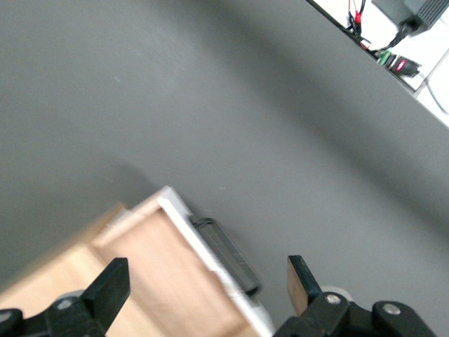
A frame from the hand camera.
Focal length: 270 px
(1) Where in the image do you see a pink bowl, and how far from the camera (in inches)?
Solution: I don't see any pink bowl in this image.
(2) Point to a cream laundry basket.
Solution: This photo doesn't show any cream laundry basket.
(3) How should I move, left or right, to get my gripper in line with the handle at (228, 254)? Tell me briefly.
Solution: Confirmed: right.
